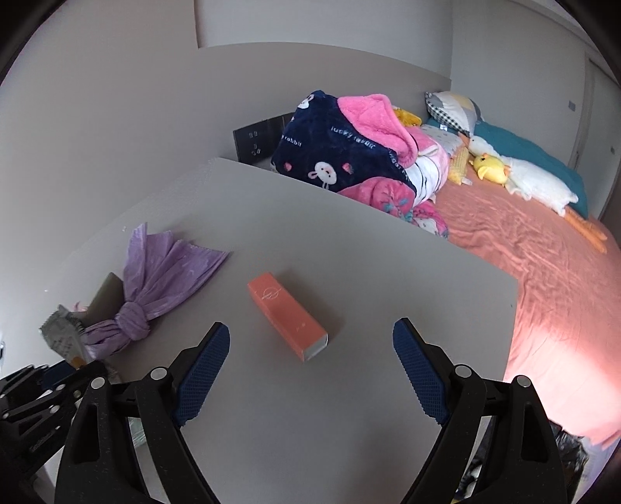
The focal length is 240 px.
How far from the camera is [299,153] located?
0.411 meters

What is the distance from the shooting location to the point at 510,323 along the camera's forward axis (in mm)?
143

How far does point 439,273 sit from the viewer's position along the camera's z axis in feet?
0.600

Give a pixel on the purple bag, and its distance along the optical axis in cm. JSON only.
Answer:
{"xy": [155, 287], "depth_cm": 16.6}

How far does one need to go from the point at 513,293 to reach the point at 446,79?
94.27 inches

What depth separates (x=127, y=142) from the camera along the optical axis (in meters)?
0.240

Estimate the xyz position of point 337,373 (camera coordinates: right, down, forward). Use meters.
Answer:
(0.016, 0.069, 0.134)

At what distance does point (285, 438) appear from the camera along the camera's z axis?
0.350 feet

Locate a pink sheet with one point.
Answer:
[543,264]

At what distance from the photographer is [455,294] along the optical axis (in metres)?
0.168

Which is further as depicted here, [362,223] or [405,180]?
[405,180]

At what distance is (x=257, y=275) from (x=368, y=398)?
0.411ft

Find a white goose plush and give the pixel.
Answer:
(540, 190)

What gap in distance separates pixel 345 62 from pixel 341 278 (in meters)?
0.665

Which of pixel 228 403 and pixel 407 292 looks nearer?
pixel 228 403

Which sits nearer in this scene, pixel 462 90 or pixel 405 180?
pixel 405 180

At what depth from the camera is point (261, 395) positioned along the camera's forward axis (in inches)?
4.93

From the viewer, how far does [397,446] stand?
0.325 ft

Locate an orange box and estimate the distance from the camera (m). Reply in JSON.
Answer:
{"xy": [287, 314], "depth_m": 0.145}

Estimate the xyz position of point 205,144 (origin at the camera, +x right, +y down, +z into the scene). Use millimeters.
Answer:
(-187, -206, 356)

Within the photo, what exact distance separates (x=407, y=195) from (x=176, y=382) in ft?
1.197

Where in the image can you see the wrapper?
[62, 337]

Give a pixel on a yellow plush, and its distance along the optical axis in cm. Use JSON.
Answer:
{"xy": [491, 167], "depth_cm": 85.8}
